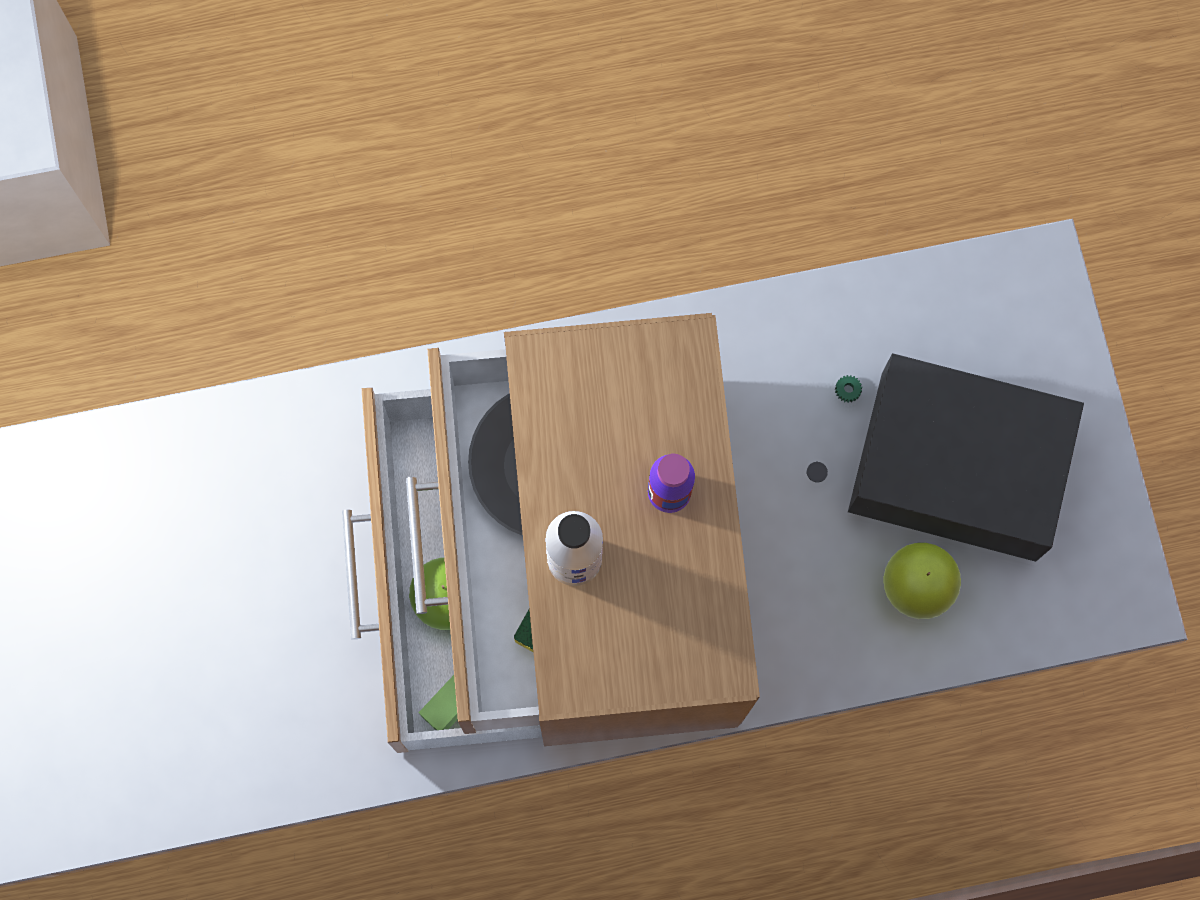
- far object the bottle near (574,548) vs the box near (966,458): box
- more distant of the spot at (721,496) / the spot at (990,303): spot at (990,303)
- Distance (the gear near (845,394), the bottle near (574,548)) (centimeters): 55
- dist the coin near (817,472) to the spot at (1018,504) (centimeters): 23
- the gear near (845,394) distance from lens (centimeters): 238
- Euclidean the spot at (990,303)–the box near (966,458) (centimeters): 23
